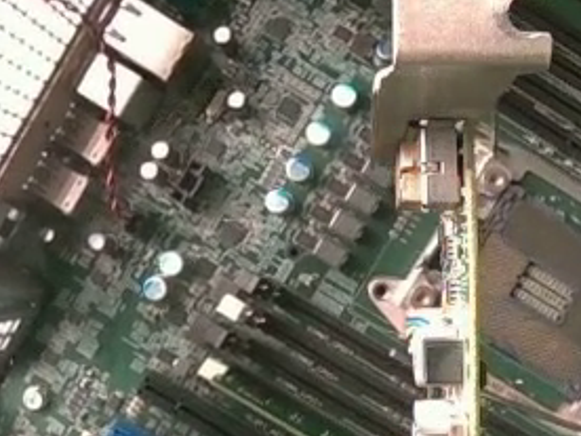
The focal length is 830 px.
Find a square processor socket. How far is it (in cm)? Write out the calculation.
Location: (558, 295)
Endpoints: (512, 354), (580, 235)
Apparent size = √((580 − 512)² + (354 − 235)²) = 137 px
Actual size ≈ 4.7 cm
Distance from the camera = focal length × actual size / apparent size = 830 × 4.7 / 137 = 28.5 cm
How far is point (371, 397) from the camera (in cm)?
28.2
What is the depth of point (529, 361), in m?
0.284
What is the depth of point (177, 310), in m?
0.282
